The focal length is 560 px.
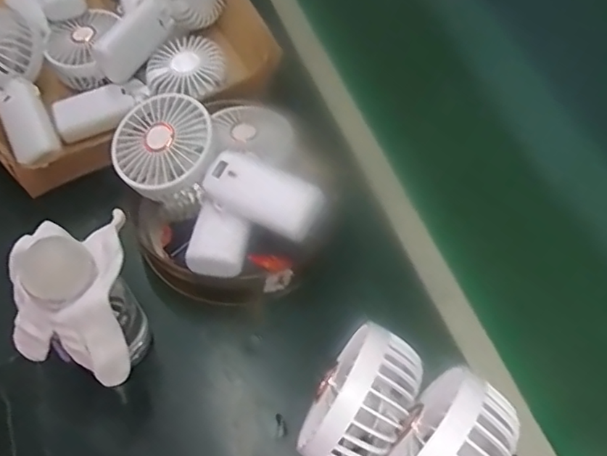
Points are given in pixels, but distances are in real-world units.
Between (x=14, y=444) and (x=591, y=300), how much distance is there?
1.763 feet

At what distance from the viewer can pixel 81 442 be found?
16.80 inches

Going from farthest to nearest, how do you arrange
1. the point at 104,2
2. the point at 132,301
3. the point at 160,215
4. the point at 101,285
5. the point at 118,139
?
the point at 104,2
the point at 160,215
the point at 118,139
the point at 132,301
the point at 101,285

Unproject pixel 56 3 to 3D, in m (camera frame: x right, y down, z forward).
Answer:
(-0.258, -0.233, 0.578)

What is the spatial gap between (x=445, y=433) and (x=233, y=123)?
1.173ft

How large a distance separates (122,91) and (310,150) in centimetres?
20.3

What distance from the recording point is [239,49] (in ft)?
2.178

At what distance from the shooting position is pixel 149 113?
0.479 metres

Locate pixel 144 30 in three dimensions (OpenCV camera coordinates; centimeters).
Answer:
(-16.2, -19.9, 56.7)

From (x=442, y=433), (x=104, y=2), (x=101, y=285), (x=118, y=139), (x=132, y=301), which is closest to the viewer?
(x=442, y=433)

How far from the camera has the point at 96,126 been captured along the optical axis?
1.821 ft

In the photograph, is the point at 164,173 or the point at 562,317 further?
the point at 562,317

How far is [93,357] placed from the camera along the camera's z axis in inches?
13.83

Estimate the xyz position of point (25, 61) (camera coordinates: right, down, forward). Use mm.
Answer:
(-283, -169, 559)

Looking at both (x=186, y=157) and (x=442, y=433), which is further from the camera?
(x=186, y=157)

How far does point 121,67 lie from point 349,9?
0.351m

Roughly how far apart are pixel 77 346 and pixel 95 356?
0.014 meters

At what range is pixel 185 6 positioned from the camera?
23.38 inches

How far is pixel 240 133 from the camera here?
20.22 inches

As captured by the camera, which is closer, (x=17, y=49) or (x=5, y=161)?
(x=5, y=161)

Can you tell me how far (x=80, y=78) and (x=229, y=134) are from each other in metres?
0.194

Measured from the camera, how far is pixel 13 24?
0.534 meters

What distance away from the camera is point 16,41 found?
0.561 meters
